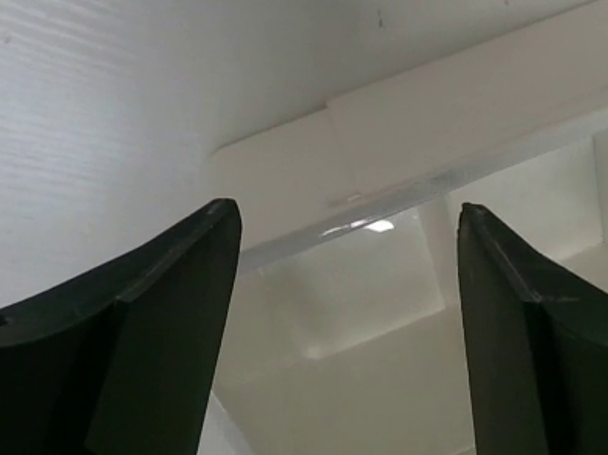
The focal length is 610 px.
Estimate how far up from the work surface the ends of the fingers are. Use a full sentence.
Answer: The fingertips are 9.9 centimetres off the work surface.
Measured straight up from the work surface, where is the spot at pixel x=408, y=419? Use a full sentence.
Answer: The spot at pixel x=408, y=419 is 5.3 centimetres above the work surface.
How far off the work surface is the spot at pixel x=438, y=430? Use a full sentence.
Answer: Measured up from the work surface, the spot at pixel x=438, y=430 is at 6.4 centimetres.
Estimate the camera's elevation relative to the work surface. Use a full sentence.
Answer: The lens's height over the work surface is 22.4 centimetres.
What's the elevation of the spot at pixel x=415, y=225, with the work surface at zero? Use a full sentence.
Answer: The spot at pixel x=415, y=225 is 0.0 centimetres above the work surface.
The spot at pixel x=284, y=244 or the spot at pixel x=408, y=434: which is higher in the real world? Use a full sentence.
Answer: The one that's higher is the spot at pixel x=284, y=244.
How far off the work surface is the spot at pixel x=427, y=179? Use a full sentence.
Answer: The spot at pixel x=427, y=179 is 9.2 centimetres above the work surface.
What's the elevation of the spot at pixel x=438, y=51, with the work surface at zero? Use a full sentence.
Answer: Relative to the work surface, the height of the spot at pixel x=438, y=51 is 0.0 centimetres.
